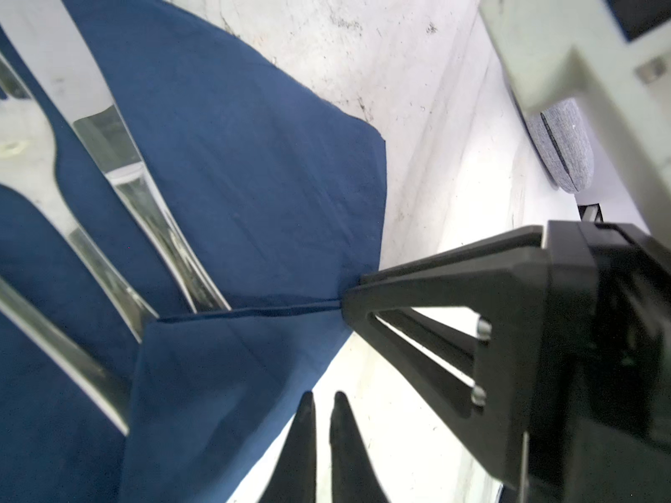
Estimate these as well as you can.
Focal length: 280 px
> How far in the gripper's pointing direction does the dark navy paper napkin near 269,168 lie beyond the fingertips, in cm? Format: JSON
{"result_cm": 6.0}
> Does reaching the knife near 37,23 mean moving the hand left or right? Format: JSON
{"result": "left"}
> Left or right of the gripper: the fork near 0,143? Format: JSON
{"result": "left"}
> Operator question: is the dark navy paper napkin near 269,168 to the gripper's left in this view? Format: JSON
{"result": true}
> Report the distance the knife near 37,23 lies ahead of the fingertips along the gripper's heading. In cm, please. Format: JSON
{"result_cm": 3.9}
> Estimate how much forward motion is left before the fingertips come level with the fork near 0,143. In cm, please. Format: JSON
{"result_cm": 1.9}
